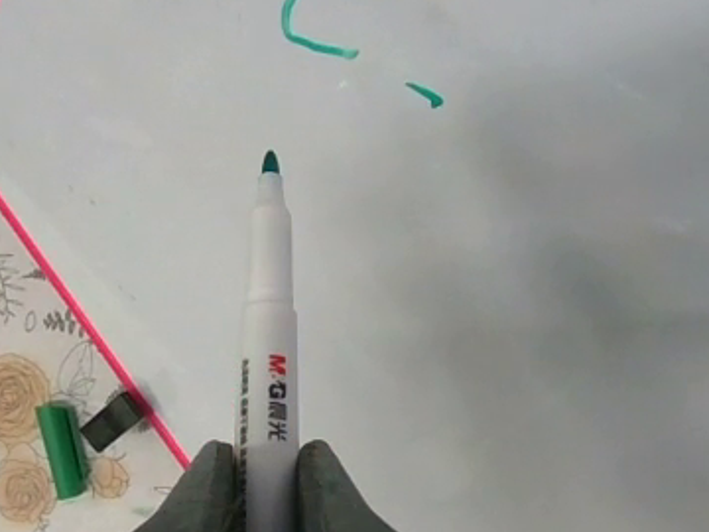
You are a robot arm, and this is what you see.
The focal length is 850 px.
<question>Relative to the camera, is the white green-tipped marker @ column 270, row 294 nearer than the spot at pixel column 180, row 320? Answer yes or no.</question>
<answer>yes</answer>
<question>I want the one farther from the camera, the spot at pixel column 501, row 182 or the spot at pixel column 258, row 527.</question>
<answer>spot at pixel column 501, row 182</answer>
<question>Give the depth of the spot at pixel column 688, row 369 relative to the camera. [cm]</question>
<answer>19.1</answer>
